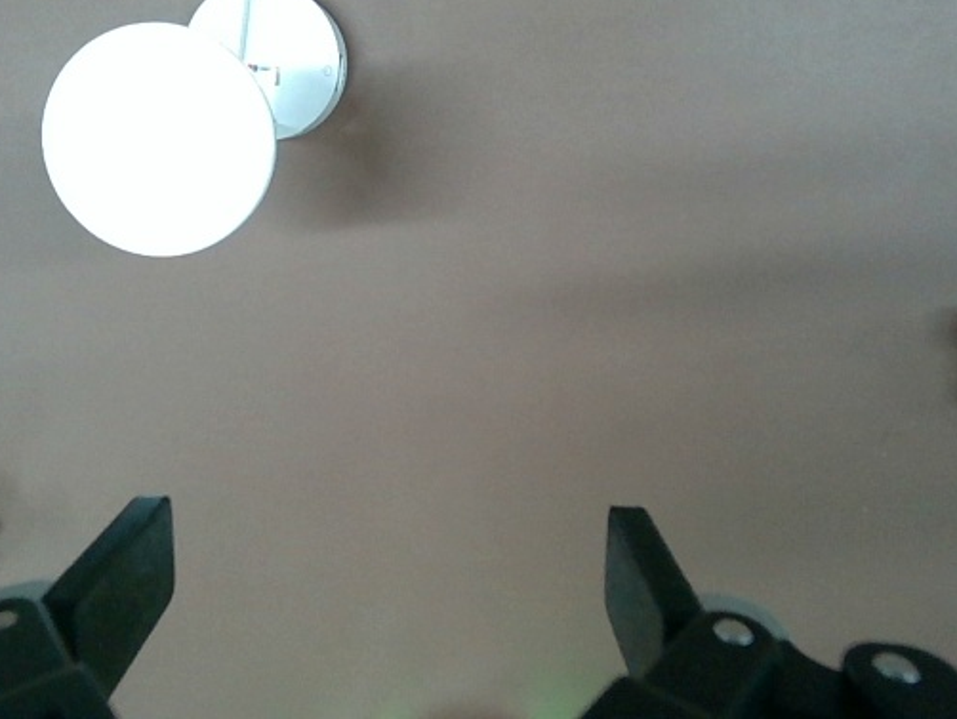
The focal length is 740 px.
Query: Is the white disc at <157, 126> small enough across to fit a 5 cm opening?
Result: No.
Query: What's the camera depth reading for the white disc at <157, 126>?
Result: The depth at the white disc at <157, 126> is 37.1 cm.
